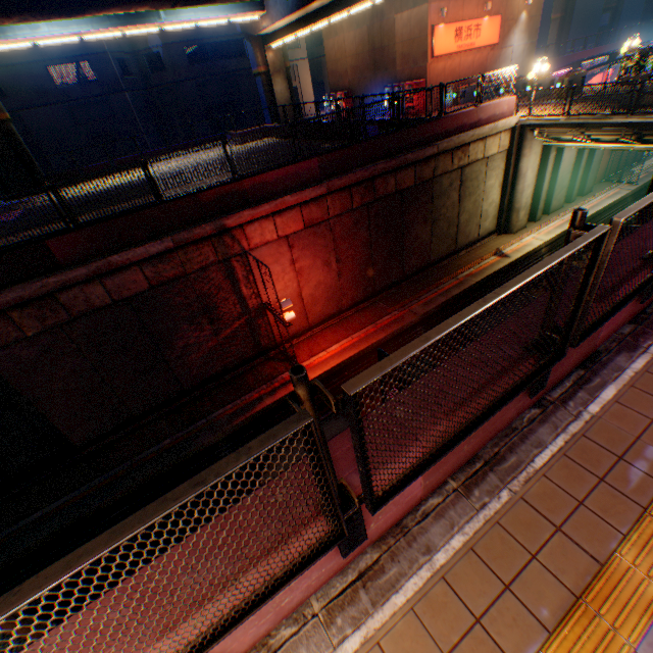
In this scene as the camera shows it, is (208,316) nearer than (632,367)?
No

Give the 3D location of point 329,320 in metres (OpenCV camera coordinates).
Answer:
(0.12, -0.27, 15.90)

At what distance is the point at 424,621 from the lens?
2.47 metres

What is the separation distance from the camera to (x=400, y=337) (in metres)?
15.2

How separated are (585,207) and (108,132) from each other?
1675 inches

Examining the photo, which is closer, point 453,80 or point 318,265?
point 318,265

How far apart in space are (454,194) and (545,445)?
16425mm

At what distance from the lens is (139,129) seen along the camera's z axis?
3434cm

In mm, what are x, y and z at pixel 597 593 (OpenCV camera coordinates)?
(2019, 1989, 2434)

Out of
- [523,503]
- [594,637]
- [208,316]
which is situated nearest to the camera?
[594,637]

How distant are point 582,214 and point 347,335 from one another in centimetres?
1285

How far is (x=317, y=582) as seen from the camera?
263 cm

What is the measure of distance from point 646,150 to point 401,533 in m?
21.6

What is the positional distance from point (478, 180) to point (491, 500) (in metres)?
18.5

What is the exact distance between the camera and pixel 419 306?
15.9 metres

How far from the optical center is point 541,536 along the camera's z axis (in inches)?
109

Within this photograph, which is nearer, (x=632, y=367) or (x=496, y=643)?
(x=496, y=643)

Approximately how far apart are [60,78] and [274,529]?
146 ft

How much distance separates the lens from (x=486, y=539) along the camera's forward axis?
9.25 feet

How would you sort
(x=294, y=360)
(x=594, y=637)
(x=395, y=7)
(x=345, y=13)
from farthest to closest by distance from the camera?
1. (x=395, y=7)
2. (x=345, y=13)
3. (x=294, y=360)
4. (x=594, y=637)

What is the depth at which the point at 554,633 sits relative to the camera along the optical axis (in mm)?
2309

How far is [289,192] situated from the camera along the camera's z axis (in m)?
12.3

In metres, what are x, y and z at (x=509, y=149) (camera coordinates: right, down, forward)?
(9.84, -9.51, 17.55)
